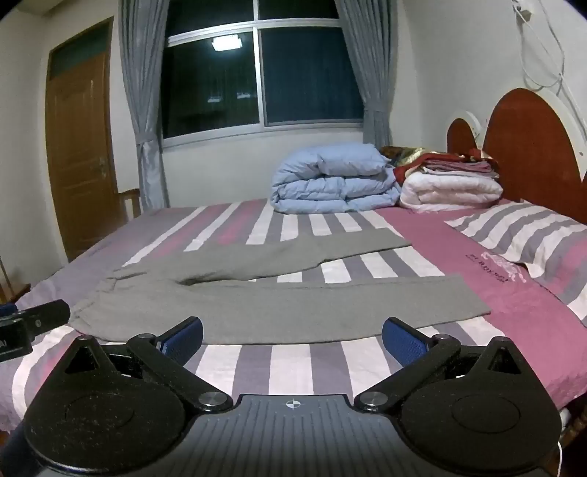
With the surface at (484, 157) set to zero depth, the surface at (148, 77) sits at 0.45 metres.
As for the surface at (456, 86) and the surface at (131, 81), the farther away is the surface at (131, 81).
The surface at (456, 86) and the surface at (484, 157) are 0.60 metres apart.
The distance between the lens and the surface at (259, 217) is 1.10 metres.
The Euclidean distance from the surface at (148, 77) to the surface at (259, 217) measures 1.49 metres.
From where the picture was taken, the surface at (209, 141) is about 1.82 metres away.
